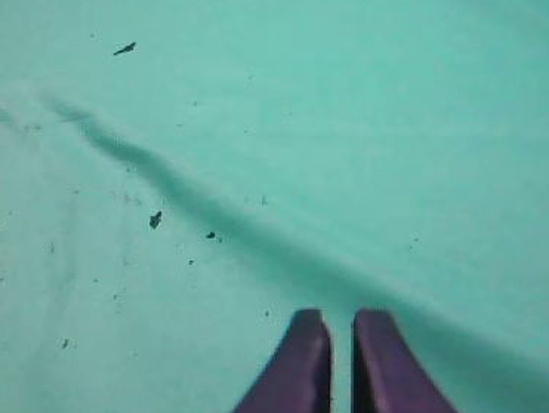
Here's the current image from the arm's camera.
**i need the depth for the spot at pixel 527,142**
36.0 centimeters

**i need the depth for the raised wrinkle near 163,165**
36.8 centimeters

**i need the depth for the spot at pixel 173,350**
28.5 centimeters

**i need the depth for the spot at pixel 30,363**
28.7 centimeters

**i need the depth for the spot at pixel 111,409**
26.9 centimeters

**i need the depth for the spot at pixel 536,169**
34.4 centimeters

